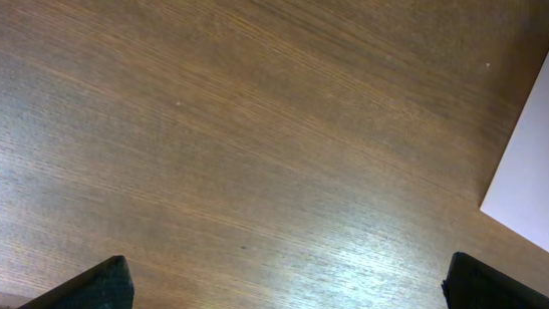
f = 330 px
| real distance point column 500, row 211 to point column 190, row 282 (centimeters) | 29.4 |
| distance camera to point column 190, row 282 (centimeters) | 30.9 |
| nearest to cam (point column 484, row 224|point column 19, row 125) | point column 19, row 125 |
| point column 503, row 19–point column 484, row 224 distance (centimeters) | 20.7 |
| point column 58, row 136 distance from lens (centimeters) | 25.7 |
